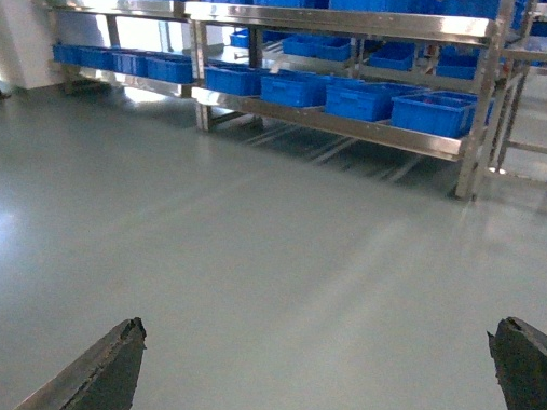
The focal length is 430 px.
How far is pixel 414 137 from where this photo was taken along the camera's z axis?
7.417ft

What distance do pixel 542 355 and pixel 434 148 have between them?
7.490ft

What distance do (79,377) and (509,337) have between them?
8.9cm

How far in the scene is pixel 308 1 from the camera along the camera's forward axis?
2420 mm

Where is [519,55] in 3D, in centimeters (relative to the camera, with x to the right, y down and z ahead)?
(111.4, -67.7, 199.2)

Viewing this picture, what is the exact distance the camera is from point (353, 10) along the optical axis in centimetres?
226.5

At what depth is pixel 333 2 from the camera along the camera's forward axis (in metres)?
2.329

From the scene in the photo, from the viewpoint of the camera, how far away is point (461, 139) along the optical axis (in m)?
2.159

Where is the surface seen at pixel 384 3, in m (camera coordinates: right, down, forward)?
(0.543, -0.985, 2.176)

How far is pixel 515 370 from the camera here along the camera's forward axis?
0.296 feet

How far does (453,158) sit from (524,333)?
2.268 m

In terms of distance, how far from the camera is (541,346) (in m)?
0.084

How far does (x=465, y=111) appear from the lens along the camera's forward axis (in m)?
2.189

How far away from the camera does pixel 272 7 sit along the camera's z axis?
8.188 ft

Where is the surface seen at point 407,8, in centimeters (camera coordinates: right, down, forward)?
(71.3, -105.1, 236.9)
